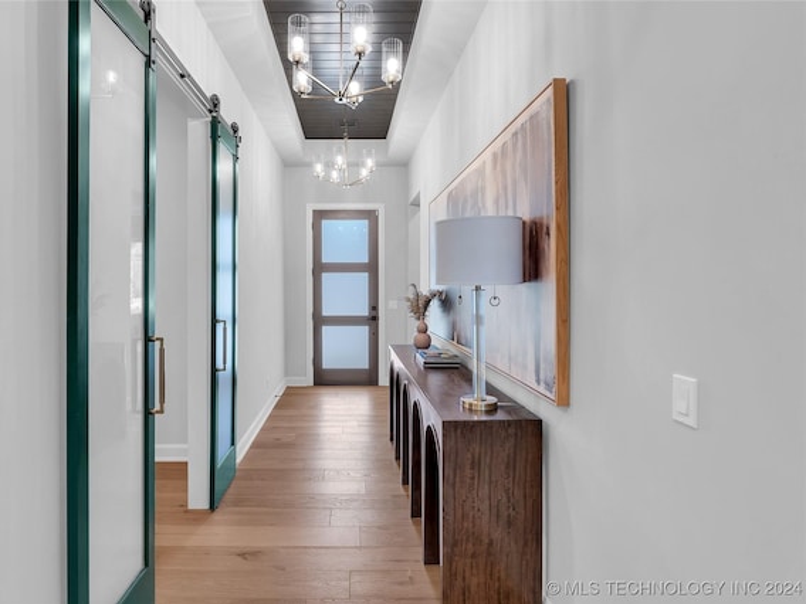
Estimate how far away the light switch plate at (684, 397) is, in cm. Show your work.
Opposite edges: (685, 375), (684, 425)
Physical size: about 11.6 cm
Size in pixels = sqrt((685 - 684)^2 + (425 - 375)^2) = 50 px
Focal length: about 530 px
Depth = focal length * physical size / size in pixels = 530 * 11.6 / 50 = 123.0 cm
